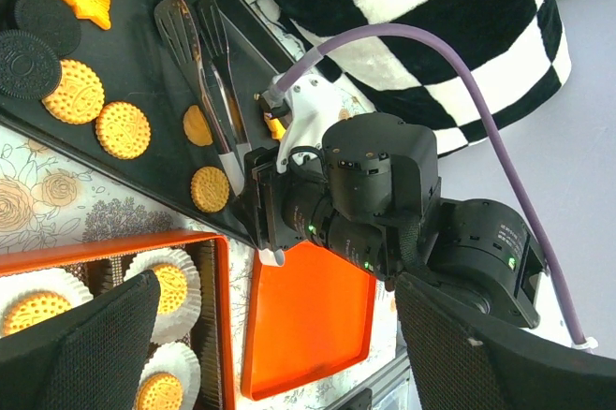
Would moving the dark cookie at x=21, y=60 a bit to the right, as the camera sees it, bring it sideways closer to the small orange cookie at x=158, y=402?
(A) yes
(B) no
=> A
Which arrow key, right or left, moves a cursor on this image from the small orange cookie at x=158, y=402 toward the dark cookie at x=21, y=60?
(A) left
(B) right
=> A
